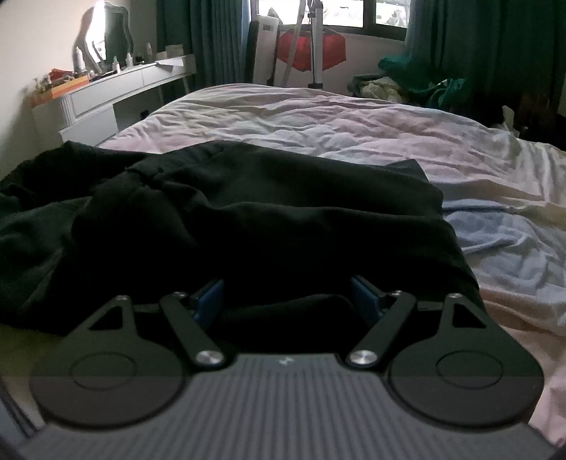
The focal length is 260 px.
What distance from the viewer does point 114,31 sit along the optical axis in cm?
118.2

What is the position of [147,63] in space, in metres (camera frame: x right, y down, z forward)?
(-1.003, -1.141, 1.420)

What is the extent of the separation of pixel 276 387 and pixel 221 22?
6.999 ft

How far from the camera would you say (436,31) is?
3.641 ft

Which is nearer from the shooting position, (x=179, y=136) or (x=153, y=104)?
(x=179, y=136)

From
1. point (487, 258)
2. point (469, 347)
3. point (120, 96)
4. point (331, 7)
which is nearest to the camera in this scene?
point (469, 347)

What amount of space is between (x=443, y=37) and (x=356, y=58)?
62.0 cm

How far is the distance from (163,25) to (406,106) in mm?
2122

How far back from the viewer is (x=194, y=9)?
1435mm

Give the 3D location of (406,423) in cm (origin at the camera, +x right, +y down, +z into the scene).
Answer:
(2.3, 3.9, 3.6)

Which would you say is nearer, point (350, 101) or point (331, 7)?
point (350, 101)

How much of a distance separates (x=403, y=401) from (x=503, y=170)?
21.79 inches

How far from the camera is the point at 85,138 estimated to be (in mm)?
980

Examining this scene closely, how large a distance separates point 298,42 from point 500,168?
120.9 cm

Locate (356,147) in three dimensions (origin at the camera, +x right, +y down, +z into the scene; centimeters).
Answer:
(11.8, -13.3, 43.5)

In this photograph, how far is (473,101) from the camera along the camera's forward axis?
1.02m

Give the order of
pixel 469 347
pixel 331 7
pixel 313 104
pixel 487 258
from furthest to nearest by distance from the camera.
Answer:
pixel 331 7 > pixel 313 104 > pixel 487 258 > pixel 469 347

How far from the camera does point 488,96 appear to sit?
1176mm

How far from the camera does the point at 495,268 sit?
20.7cm

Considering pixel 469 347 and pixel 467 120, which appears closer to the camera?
pixel 469 347

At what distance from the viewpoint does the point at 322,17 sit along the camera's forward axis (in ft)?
3.17

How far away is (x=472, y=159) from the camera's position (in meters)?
0.41

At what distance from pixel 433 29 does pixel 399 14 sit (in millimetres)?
328
